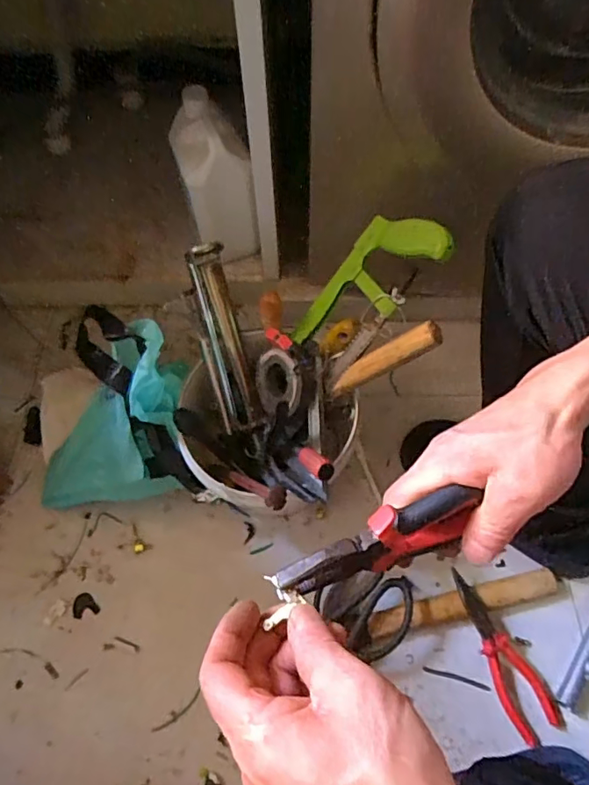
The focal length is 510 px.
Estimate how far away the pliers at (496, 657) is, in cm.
61.6
